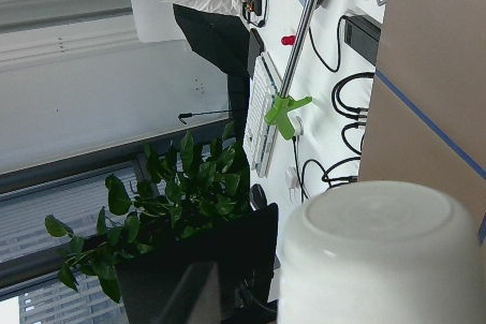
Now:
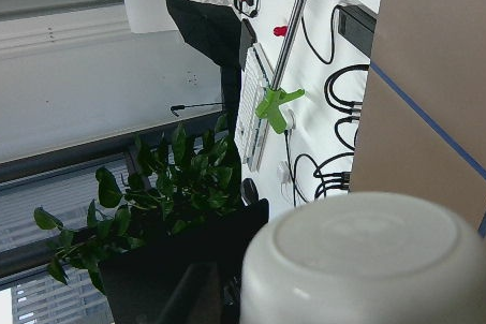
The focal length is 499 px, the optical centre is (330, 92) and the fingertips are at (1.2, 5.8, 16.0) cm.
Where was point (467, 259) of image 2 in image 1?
[459, 228]
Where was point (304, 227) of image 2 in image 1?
[330, 207]
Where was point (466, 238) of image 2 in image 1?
[458, 213]
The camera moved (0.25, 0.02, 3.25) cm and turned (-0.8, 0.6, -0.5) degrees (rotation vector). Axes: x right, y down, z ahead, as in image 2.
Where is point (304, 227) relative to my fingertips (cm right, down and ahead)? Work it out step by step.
Match in image 1: (330, 207)
Lens distortion: small
With the camera's turn undone = (330, 207) rotated by (0.8, -0.6, 0.5) degrees = (324, 200)
Shift in y = 200 - 227 = -27 px
Pixels from centre = 200 - 92 = 108 px
Depth = (focal length · move down - pixels from centre · move ahead) / shift = (499 · 0.02 - 108 · 3.25) / (-27) = (9.98 - 351) / (-27) = -341.02 / (-27) = 12.6 cm
Right of the camera = (x - centre x) · depth / focal length = (304 - 330) · 12.6 / 499 = -0.7 cm
Down from the camera = (y - centre y) · depth / focal length = (227 - 92) · 12.6 / 499 = 3.4 cm
Offset = (right, down, depth) - fingertips = (-0.7, 3.4, 12.6) - (1.2, 5.8, 16.0) = (-1.9, -2.4, -3.4) cm
Is that point where the fingertips would close? no
